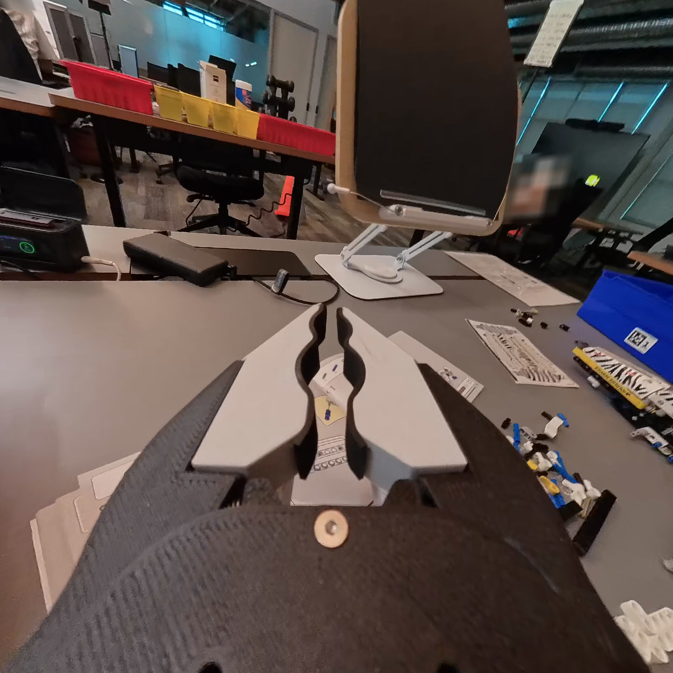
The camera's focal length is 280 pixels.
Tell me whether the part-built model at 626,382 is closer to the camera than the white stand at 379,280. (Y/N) Y
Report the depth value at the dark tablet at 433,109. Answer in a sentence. The dark tablet at 433,109 lies at roughly 36.3 centimeters from the camera.
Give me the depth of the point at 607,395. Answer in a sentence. The point at 607,395 appears at a camera distance of 39.2 centimeters.
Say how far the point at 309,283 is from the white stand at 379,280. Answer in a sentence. Between the point at 309,283 and the white stand at 379,280, the distance is 14.0 centimeters.
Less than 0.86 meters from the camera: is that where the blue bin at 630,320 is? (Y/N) Y
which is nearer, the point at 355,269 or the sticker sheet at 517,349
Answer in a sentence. Between the point at 355,269 and the sticker sheet at 517,349, the one more in the foreground is the sticker sheet at 517,349.
